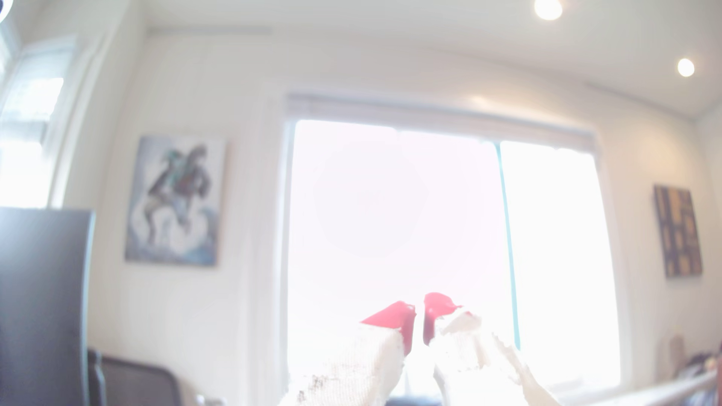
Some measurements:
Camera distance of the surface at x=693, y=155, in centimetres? Estimated at 178.8 centimetres.
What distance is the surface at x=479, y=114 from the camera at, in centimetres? Roughly 151.2 centimetres from the viewpoint.
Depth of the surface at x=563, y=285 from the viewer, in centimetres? Roughly 143.7 centimetres.
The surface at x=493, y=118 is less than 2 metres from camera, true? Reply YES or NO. YES.
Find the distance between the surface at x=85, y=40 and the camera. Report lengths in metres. Looks like 0.985 metres.
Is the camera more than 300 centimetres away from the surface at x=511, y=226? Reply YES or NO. NO.
